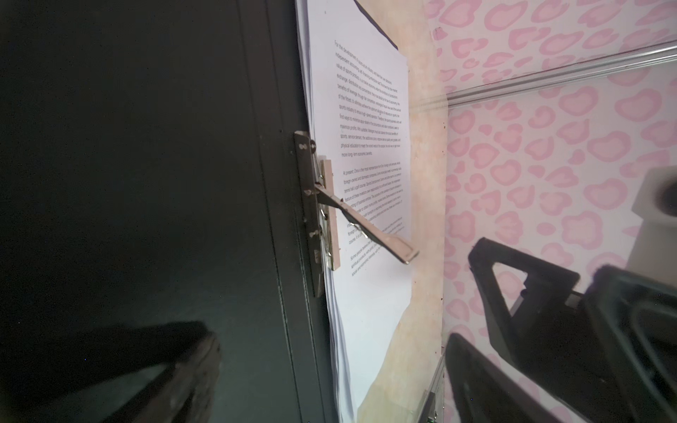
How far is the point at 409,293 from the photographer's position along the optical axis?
0.364 m

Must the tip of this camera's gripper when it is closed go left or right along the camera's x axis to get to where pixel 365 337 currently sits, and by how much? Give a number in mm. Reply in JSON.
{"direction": "right", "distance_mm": 34}

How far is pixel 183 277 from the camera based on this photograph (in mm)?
87

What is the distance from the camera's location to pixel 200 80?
0.299ft

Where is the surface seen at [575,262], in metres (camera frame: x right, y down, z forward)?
(0.621, 0.120, 0.597)

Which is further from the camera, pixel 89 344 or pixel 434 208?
pixel 434 208

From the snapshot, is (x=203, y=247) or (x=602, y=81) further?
(x=602, y=81)

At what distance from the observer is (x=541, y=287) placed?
0.493 ft

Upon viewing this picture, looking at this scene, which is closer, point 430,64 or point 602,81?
point 430,64

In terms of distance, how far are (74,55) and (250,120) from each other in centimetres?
5.7

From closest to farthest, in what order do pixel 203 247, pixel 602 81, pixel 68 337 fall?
pixel 68 337
pixel 203 247
pixel 602 81

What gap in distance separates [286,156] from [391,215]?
0.617 feet

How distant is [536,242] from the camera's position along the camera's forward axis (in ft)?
2.097

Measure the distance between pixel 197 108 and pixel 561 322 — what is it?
228mm

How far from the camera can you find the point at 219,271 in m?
0.098

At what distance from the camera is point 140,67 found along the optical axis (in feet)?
0.247

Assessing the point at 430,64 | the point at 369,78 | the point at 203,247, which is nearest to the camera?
the point at 203,247

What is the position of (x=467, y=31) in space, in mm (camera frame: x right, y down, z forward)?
(309, -376, 531)

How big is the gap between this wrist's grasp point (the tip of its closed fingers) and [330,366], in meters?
0.096

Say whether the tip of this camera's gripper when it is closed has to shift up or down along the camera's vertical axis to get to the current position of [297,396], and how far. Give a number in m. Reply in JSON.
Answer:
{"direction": "down", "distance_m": 0.052}

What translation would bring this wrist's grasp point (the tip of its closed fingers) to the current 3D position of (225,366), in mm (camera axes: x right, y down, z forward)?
(-43, 11, 7)

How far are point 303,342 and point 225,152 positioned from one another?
111 mm

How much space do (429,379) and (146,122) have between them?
643mm

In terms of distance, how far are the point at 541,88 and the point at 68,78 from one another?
93.2 centimetres

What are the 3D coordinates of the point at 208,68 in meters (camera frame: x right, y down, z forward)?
(-0.048, -0.053, 0.094)

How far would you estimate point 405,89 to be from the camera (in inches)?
13.16

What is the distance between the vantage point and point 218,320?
0.098 meters
